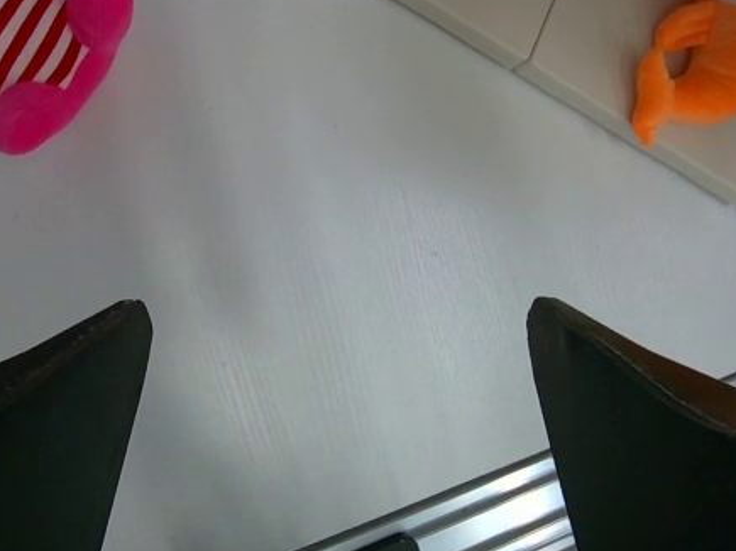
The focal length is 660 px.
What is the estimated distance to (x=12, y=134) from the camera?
328 millimetres

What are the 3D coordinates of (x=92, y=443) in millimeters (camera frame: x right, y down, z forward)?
(-49, 30, 116)

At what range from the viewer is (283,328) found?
1.463 ft

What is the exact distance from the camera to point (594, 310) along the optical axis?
1.711 feet

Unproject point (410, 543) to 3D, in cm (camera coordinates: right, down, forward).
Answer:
(2.9, 18.7, 47.6)

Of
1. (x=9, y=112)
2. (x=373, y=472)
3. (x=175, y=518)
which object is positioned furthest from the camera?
(x=373, y=472)

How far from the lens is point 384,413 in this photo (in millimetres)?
470

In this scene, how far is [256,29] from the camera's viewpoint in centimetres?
43.3

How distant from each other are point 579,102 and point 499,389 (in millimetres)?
222

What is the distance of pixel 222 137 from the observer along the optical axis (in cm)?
42.9

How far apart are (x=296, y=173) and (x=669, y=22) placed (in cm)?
29.9

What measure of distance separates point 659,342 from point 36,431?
1.730 ft

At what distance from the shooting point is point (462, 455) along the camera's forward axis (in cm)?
49.1

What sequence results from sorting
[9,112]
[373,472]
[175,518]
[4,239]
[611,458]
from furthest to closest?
1. [373,472]
2. [175,518]
3. [4,239]
4. [9,112]
5. [611,458]

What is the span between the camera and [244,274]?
0.437m

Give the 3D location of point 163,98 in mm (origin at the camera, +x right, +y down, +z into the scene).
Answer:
(-133, -115, 417)

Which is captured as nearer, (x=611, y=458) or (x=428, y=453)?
(x=611, y=458)

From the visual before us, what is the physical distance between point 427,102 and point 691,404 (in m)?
0.410

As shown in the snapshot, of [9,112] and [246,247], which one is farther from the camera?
[246,247]

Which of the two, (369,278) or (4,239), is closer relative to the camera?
(4,239)

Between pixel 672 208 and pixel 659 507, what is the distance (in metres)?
0.502

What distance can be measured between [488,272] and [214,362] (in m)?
0.207

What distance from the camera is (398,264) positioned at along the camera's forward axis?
470 mm
